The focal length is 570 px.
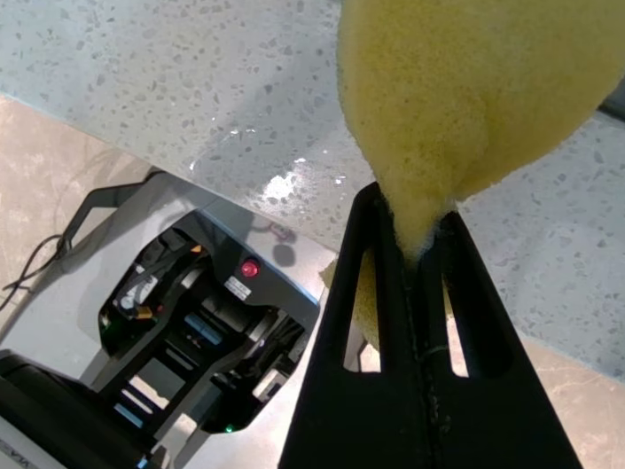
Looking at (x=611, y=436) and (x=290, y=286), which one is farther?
(x=611, y=436)

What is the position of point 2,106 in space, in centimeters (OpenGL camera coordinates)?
(-67.7, 28.1, -129.3)

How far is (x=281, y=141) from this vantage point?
10.19 inches

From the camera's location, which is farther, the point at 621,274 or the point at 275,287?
the point at 275,287

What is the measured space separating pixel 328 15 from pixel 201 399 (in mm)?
986

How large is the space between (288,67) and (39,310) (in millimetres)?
999

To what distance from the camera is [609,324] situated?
0.806 ft

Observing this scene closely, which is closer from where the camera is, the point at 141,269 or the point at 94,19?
the point at 94,19

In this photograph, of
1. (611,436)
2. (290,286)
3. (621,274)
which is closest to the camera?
(621,274)

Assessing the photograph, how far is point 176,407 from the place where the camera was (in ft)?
2.98

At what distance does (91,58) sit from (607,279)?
0.25 m

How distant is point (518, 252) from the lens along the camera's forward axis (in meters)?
0.25

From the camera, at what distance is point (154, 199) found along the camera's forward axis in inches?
39.37

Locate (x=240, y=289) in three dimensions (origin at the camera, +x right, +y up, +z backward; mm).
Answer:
(-121, -95, -1008)

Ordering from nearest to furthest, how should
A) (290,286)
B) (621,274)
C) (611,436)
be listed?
(621,274) < (290,286) < (611,436)

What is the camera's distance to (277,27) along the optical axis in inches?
9.70

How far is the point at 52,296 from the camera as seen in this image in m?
1.08

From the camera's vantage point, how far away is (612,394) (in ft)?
3.85

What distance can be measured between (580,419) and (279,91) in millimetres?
1204

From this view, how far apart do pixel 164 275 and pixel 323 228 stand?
0.82m

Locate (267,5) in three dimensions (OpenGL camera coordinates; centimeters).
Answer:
(-1.9, 9.8, -24.5)

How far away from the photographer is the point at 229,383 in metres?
1.13

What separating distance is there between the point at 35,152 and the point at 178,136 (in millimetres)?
1178
